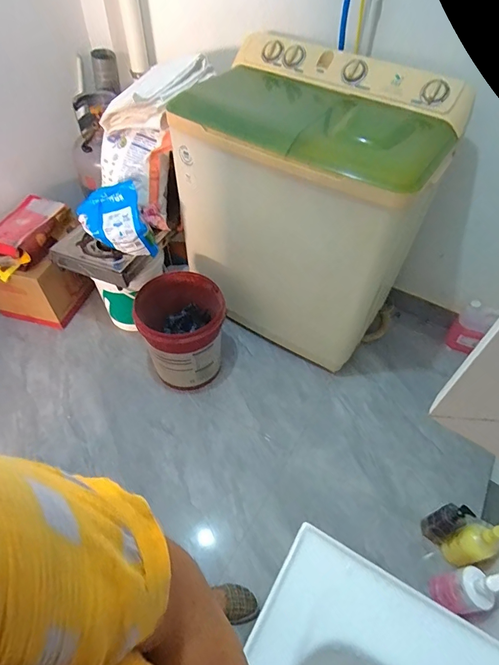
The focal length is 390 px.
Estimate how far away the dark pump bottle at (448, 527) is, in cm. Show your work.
Edge pixels: (424, 536), (467, 506)
Real size ≈ 15.2 cm
Size in the image = √((467 − 424)² + (536 − 506)²) = 52 px
Depth = focal length × real size / size in the image = 390 × 15.2 / 52 = 114.0 cm
